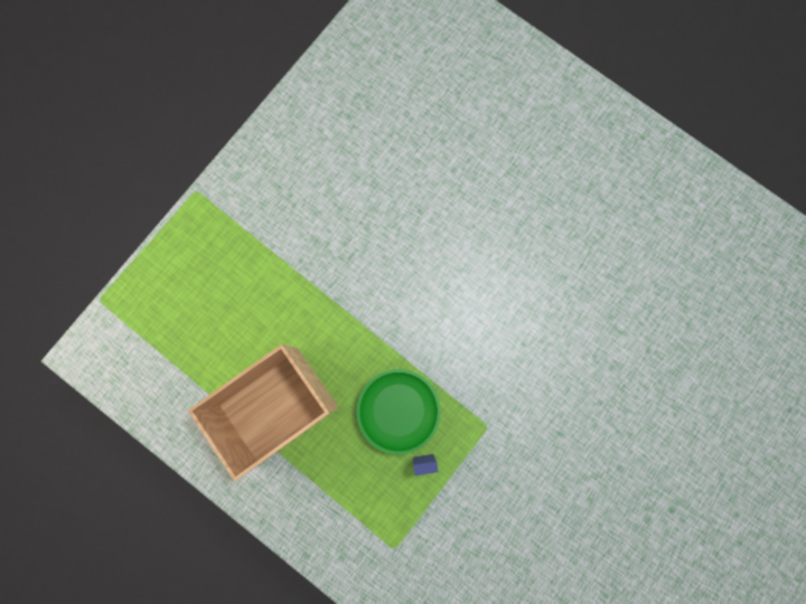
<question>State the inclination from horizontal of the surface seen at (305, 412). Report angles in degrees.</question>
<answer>0°.</answer>
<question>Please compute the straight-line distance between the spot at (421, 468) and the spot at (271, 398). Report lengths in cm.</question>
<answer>24.4 cm.</answer>
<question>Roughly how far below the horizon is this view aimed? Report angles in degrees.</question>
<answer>82°.</answer>
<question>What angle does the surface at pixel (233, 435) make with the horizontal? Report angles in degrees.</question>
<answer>89°.</answer>
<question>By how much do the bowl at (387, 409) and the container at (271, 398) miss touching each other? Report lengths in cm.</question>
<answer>2.9 cm.</answer>
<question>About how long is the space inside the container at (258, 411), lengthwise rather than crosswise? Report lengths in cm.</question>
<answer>13.6 cm.</answer>
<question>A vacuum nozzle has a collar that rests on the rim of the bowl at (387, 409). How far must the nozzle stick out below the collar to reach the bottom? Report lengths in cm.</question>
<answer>2.5 cm.</answer>
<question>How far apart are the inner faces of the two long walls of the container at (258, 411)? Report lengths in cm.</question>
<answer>10.0 cm.</answer>
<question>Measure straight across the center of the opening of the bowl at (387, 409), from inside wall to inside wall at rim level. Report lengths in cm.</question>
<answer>11.1 cm.</answer>
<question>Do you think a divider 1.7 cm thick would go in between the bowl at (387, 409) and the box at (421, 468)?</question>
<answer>No.</answer>
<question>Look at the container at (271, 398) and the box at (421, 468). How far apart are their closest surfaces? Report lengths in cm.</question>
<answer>13.0 cm.</answer>
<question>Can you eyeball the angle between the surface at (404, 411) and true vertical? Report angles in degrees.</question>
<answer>90°.</answer>
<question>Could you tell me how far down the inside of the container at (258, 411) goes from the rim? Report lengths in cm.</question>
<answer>10.7 cm.</answer>
